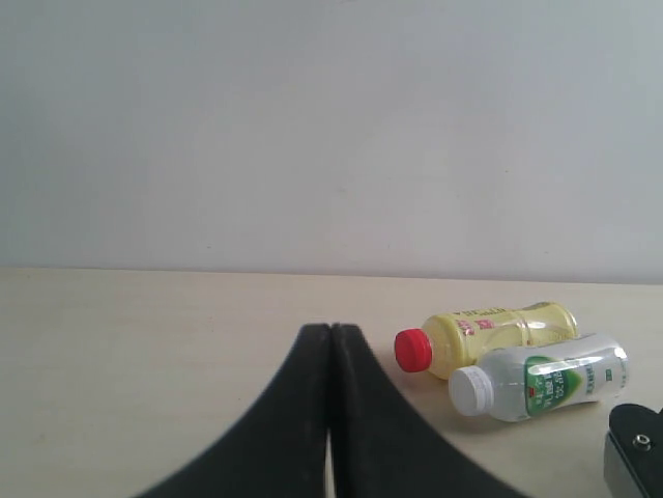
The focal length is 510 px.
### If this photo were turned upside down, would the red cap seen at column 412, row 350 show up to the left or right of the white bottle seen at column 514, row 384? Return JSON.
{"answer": "right"}

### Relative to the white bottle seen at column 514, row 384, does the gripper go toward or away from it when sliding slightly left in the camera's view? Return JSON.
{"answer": "away from"}

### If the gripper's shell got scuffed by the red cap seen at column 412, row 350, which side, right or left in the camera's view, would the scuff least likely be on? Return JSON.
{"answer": "left"}

